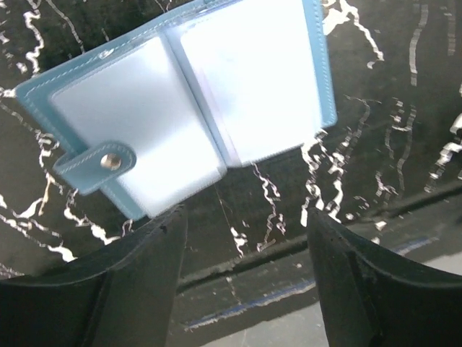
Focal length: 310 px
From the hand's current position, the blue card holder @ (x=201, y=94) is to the left.
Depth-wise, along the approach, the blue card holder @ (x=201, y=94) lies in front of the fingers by 2.5 inches.
